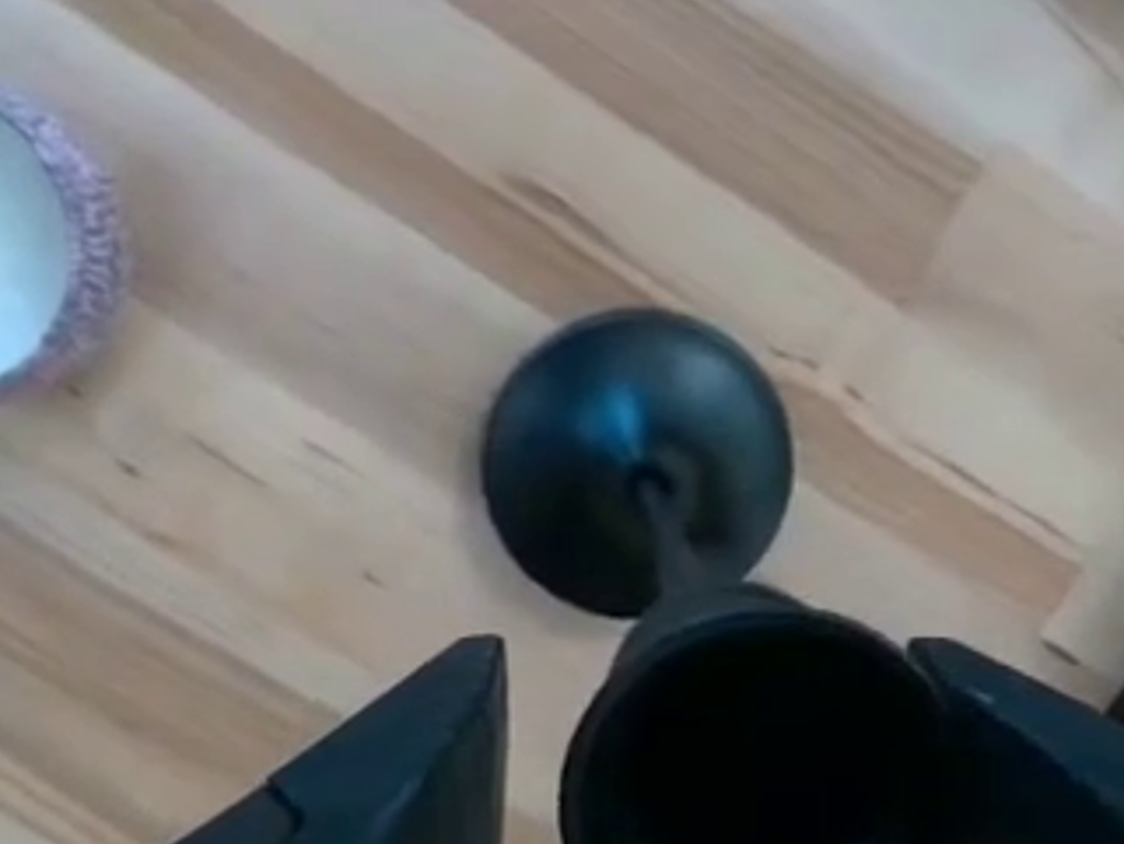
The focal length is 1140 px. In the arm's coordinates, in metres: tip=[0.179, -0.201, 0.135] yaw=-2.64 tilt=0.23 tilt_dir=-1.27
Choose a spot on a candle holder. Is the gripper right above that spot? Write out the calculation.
Candle holder: pixel (754, 821)
Spot straight below the gripper: (727, 673)
Gap right in the picture ≈ 0.000 m
Gap up in the picture ≈ -0.010 m
Picture right, in the arm's axes = (cos(yaw), sin(yaw)) = (cos(-2.64), sin(-2.64)) = (-0.877, -0.481)
Picture up, in the arm's axes = (-sin(yaw), cos(yaw)) = (0.481, -0.877)
Move = gap right · picture right + gap up · picture up = 0.000 · (-0.877, -0.481) + (-0.010) · (0.481, -0.877) = (-0.005, 0.009) m
Goal = tip + move = (0.179, -0.201) + (-0.005, 0.009) = (0.174, -0.192) m
Length of the move = √((-0.005)² + 0.009²) = 0.010 m
Lined up (within 0.02 m)? 0.010 < 0.02, so yes
